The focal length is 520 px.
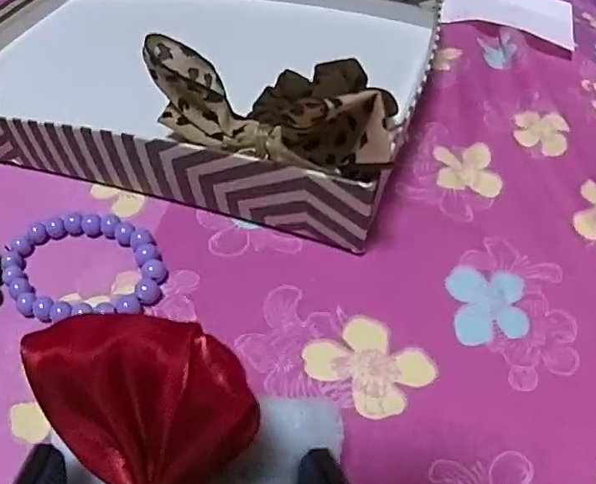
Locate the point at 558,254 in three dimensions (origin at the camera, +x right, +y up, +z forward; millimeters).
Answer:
(118, -1, 210)

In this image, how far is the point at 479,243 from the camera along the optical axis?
21.3 cm

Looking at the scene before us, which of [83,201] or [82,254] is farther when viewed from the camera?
[83,201]

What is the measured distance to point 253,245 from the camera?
0.691ft

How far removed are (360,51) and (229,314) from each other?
0.686 feet

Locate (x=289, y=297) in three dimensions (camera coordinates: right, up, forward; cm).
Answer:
(-0.3, -2.1, 19.4)

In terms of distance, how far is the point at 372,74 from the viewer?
0.980 ft

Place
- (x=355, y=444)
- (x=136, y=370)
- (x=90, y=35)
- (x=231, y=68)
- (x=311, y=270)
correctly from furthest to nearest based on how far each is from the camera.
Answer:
(x=90, y=35) → (x=231, y=68) → (x=311, y=270) → (x=355, y=444) → (x=136, y=370)

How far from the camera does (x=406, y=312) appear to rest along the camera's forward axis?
0.19m

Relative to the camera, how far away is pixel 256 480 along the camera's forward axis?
0.403 ft

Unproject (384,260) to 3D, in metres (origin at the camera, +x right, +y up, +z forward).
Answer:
(0.035, -0.007, 0.206)

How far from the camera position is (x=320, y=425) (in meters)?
0.13

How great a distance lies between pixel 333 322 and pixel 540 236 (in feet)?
0.36

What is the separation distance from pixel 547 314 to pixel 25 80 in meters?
0.34

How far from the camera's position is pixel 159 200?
0.750 feet

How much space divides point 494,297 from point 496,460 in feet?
0.22

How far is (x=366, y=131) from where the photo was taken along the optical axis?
6.78 inches

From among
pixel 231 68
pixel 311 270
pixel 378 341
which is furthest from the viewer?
pixel 231 68

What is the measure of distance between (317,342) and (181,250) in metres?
0.07

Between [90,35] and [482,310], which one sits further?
[90,35]

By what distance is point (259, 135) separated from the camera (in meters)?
0.22

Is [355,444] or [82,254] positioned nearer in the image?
[355,444]

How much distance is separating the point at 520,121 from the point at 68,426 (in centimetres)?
27.2
